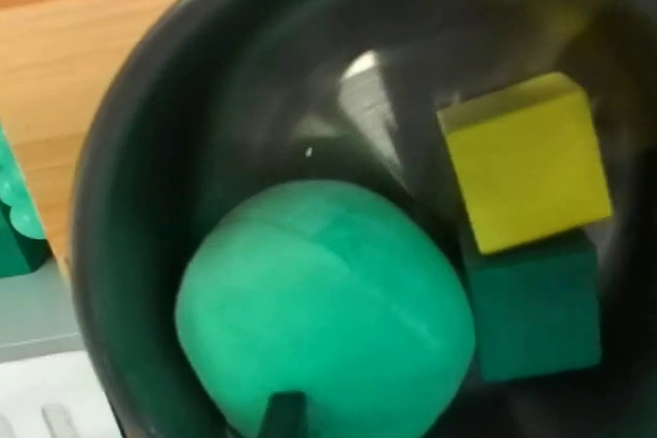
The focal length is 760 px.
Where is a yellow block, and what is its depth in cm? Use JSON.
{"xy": [521, 138], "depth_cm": 17.4}
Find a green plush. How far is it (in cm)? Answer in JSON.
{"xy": [322, 299], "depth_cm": 15.9}
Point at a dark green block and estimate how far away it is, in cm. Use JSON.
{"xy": [530, 282], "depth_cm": 19.0}
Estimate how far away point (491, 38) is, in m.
0.18
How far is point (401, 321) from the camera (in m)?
0.16
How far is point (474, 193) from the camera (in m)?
0.18
